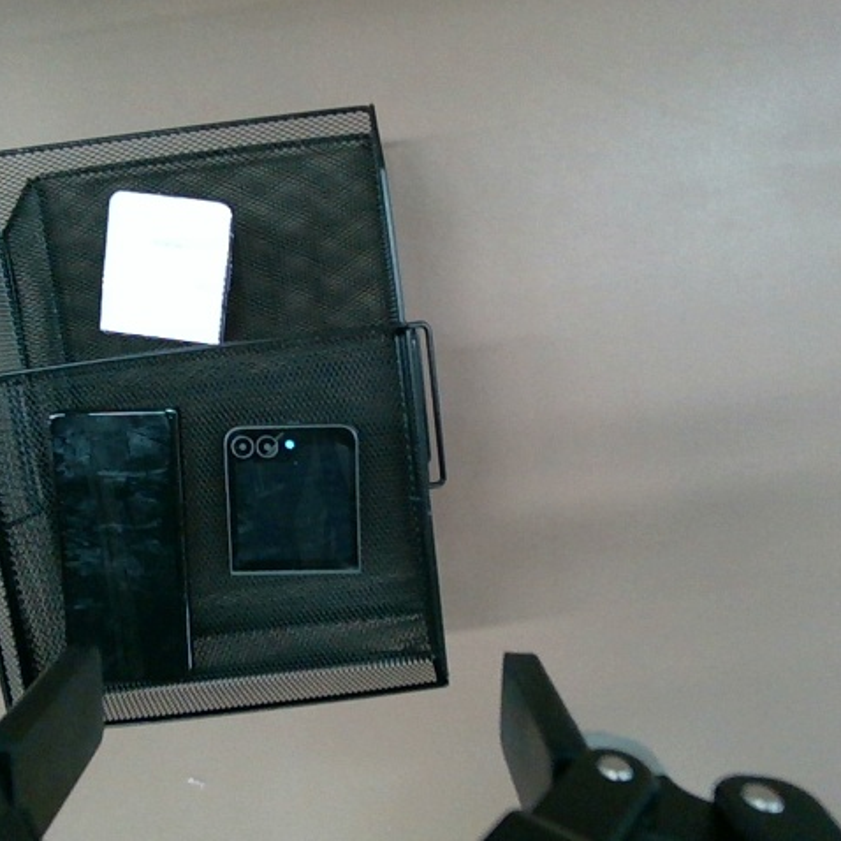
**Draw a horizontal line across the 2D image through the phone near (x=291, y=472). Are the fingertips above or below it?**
below

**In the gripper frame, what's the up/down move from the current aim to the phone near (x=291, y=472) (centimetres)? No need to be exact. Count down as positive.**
-1

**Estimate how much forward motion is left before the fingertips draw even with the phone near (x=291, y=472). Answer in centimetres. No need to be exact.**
20

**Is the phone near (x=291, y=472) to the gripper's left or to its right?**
left

